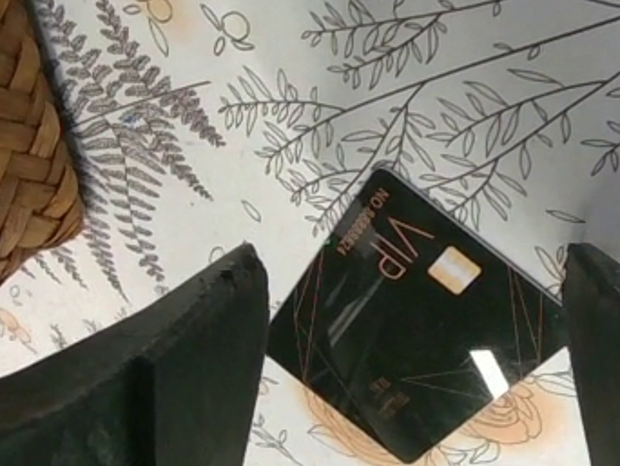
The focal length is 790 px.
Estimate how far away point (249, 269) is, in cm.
13.1
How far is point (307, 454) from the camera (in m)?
0.238
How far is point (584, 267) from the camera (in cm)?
12.9
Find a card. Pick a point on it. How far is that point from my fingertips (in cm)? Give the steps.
Where the fingertips would meet: at (414, 256), depth: about 14.9 cm
Card: at (414, 327), depth: about 18.3 cm
Forward = object depth - fingertip depth = 18.3 - 14.9 = 3.4 cm
Right of the fingertips: about 0.0 cm
Down from the fingertips: about 2.1 cm
Straight-line distance = sqrt(forward^2 + right^2 + down^2) = sqrt(3.4^2 + 0.0^2 + 2.1^2) = 4.0 cm
